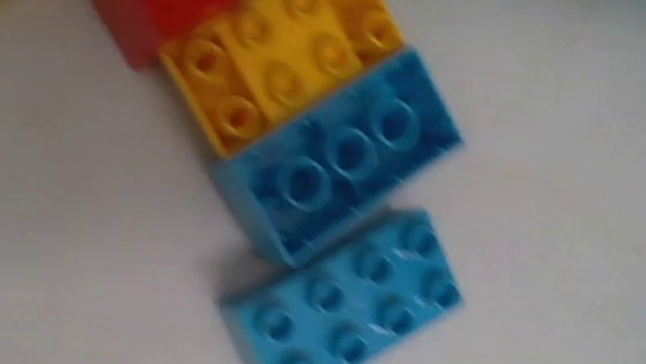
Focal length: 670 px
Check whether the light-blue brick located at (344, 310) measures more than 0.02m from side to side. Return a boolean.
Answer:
True
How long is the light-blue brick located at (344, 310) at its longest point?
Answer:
I'd put the light-blue brick located at (344, 310) at 6.4cm.
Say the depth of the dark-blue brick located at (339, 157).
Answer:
It's about 18.1cm away.
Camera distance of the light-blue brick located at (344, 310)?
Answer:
It's roughly 18.2cm from the lens.
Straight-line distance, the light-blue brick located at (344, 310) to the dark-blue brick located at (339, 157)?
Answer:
Estimated: 4.2cm.
